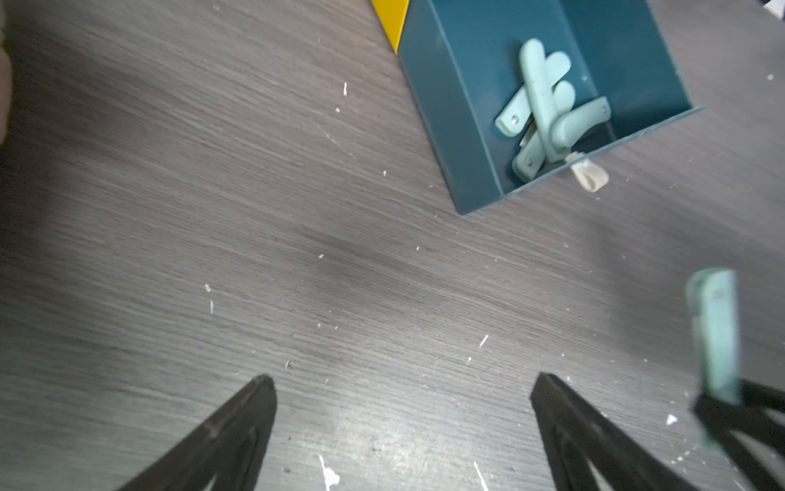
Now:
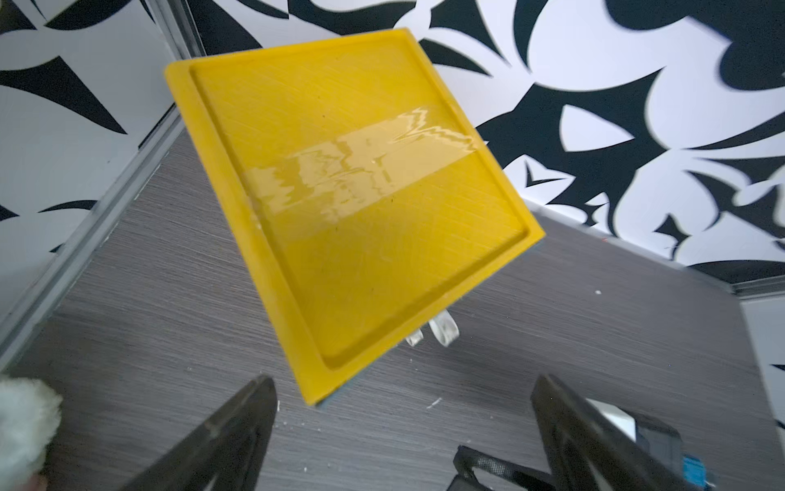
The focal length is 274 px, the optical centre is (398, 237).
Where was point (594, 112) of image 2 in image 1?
out of view
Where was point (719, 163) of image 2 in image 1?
out of view
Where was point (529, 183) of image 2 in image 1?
out of view
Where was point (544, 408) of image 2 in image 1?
on the gripper
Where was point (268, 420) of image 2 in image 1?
on the gripper
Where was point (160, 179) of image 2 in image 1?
out of view
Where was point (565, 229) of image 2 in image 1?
out of view
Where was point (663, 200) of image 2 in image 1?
out of view
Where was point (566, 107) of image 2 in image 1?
out of view
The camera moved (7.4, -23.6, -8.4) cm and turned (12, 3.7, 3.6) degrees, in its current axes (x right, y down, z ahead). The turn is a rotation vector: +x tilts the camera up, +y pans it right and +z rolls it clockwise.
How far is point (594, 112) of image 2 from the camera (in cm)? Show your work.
In image 1: out of view, so can't triangulate
Estimated depth ≈ 38.0 cm
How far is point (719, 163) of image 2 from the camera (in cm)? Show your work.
In image 1: out of view, so can't triangulate
Estimated depth ≈ 40.5 cm
